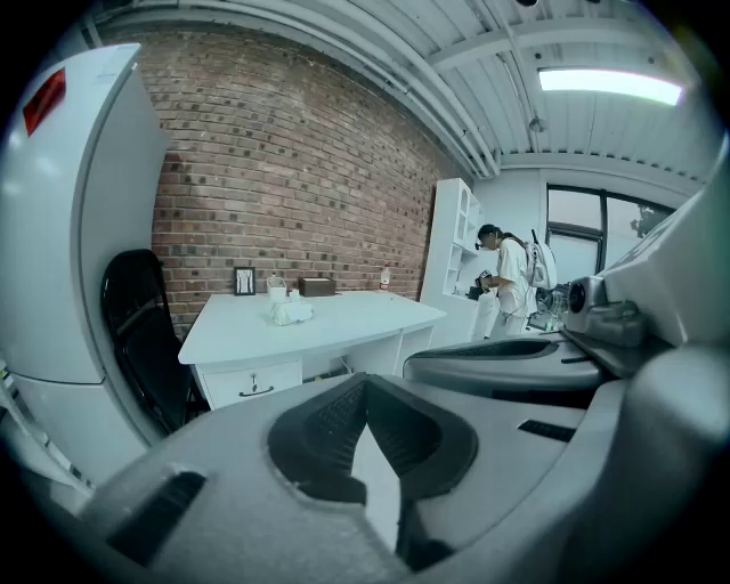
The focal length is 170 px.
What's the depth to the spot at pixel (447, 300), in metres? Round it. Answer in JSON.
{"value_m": 1.52}
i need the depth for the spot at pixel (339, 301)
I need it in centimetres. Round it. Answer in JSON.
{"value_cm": 95}
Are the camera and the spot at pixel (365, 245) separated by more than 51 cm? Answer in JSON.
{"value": true}
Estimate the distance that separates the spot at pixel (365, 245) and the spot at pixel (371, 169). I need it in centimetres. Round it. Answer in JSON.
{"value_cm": 58}
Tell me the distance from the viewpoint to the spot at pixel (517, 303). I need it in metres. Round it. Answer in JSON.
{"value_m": 1.08}
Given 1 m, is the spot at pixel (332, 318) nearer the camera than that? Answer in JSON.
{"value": true}
